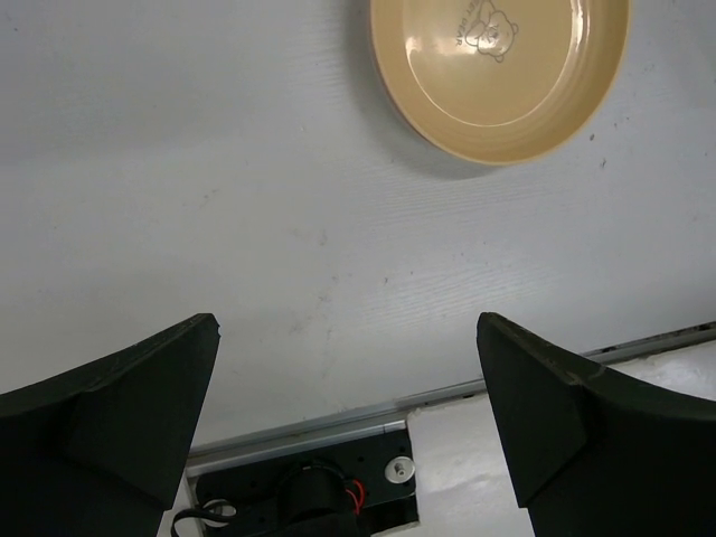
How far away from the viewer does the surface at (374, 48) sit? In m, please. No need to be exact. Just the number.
0.29
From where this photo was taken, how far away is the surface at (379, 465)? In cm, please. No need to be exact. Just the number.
42
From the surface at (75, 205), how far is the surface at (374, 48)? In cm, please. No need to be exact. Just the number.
24
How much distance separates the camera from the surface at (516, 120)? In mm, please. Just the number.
342
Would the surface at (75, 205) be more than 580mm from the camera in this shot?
no
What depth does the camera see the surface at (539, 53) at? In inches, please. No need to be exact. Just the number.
13
